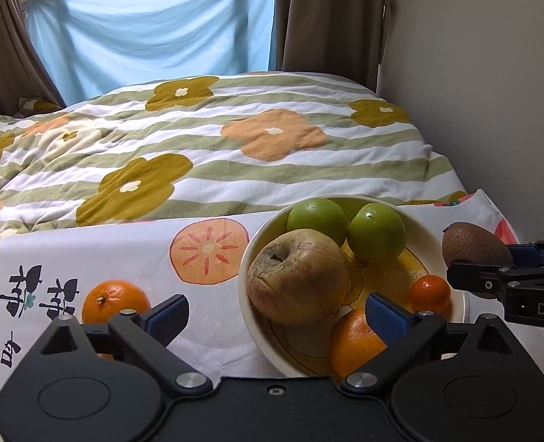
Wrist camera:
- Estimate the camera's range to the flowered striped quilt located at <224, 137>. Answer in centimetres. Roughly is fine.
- Roughly 76 centimetres.
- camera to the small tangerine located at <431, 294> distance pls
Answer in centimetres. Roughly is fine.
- Maybe 21 centimetres.
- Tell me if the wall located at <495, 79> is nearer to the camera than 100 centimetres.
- Yes
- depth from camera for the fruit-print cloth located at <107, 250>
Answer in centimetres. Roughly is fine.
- I'd say 28 centimetres.
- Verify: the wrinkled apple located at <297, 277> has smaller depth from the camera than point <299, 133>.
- Yes
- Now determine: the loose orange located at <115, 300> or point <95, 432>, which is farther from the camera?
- The farther one is the loose orange located at <115, 300>.
